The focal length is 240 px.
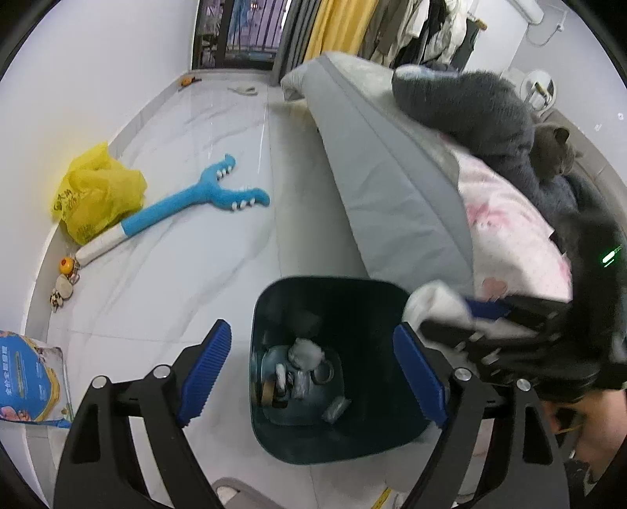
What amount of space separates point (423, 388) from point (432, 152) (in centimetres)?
34.1

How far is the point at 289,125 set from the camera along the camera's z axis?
1096 millimetres

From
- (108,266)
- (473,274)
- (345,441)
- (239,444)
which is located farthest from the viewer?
(108,266)

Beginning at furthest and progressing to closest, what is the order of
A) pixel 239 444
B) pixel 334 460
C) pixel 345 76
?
pixel 345 76
pixel 239 444
pixel 334 460

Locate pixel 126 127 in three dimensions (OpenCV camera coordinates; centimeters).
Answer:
(-84.2, -60.0, 72.5)

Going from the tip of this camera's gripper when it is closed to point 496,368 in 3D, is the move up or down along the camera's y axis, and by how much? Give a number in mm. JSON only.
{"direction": "down", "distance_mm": 25}

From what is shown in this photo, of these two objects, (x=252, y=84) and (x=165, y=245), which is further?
(x=252, y=84)

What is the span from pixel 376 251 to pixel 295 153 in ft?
2.318

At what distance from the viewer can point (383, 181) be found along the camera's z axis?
39.6 cm

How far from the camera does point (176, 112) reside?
3.310 feet

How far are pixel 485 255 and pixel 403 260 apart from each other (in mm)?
136

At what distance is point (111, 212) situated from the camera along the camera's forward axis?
497 mm

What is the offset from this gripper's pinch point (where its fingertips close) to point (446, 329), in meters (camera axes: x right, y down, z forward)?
(0.095, 0.014, 0.015)

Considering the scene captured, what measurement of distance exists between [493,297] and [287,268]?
500 mm

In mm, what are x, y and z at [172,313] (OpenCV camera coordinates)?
(-325, 125, 487)

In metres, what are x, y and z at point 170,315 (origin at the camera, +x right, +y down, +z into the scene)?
(-0.329, 0.130, 0.482)

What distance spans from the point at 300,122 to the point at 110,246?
1.063m

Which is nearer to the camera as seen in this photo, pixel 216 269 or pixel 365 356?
pixel 365 356

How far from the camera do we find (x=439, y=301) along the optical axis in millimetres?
162

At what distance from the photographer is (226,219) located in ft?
2.210

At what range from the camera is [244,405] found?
424 mm

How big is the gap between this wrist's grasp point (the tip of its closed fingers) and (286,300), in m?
0.204

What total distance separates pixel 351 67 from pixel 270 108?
2.439 feet

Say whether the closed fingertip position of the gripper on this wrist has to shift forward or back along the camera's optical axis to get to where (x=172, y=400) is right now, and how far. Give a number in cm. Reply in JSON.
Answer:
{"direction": "back", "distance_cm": 7.1}

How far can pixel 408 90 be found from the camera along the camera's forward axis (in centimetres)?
31.6

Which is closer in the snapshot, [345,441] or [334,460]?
[334,460]

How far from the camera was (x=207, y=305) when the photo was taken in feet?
1.718
